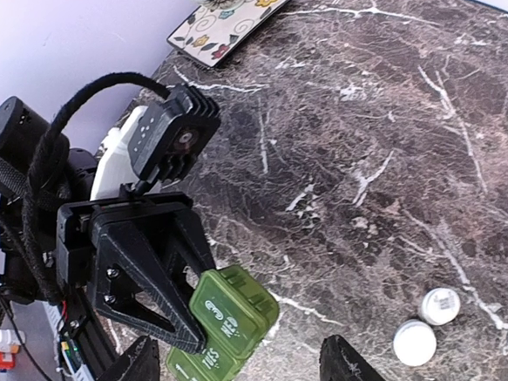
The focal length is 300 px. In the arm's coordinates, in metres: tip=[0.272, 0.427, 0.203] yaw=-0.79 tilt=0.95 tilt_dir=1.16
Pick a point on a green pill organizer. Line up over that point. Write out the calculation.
Green pill organizer: at (235, 310)
Where the gripper would land: (336, 329)
Error right in the picture ~ -0.015 m
Error up in the picture ~ 0.016 m
Picture right, in the arm's axes = (cos(yaw), sin(yaw)) = (cos(-0.79), sin(-0.79)) = (0.704, -0.710)
Picture up, in the arm's axes = (-sin(yaw), cos(yaw)) = (0.710, 0.704)
Move = error right * picture right + error up * picture up = -0.015 * (0.704, -0.710) + 0.016 * (0.710, 0.704) = (0.001, 0.022) m
Goal = tip + move = (0.272, 0.427) + (0.001, 0.022) = (0.273, 0.449) m
Distance to move = sqrt(0.001**2 + 0.022**2) = 0.022 m
Already lined up (within 0.02 m)? 0.022 >= 0.02, so no
